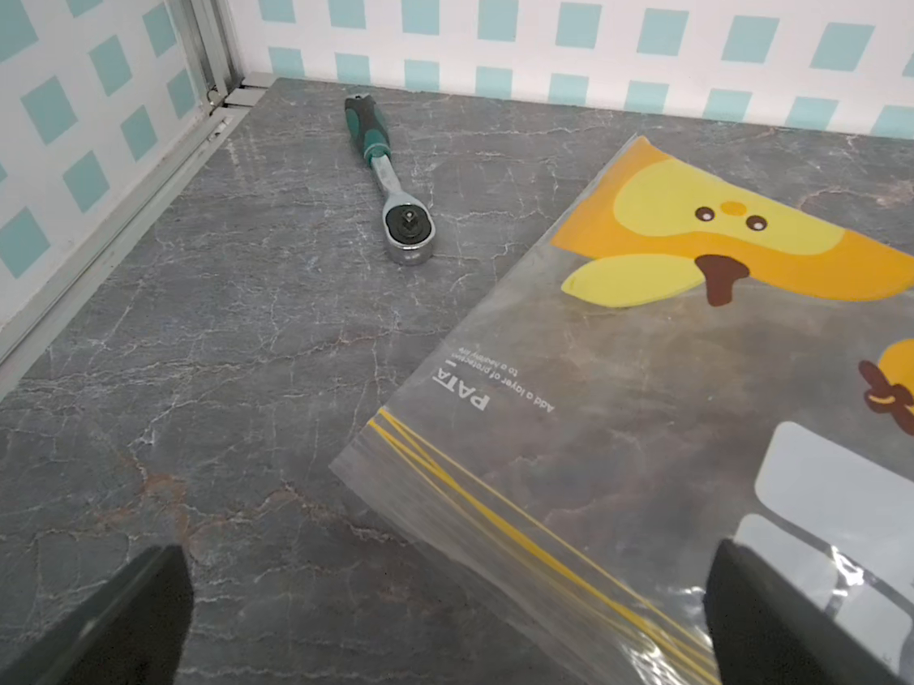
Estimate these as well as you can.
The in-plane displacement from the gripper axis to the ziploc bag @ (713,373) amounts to 12 centimeters to the right and 5 centimeters down.
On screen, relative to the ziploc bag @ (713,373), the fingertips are lower.
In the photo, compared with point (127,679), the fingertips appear higher.
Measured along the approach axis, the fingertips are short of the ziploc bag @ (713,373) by 13 centimeters.
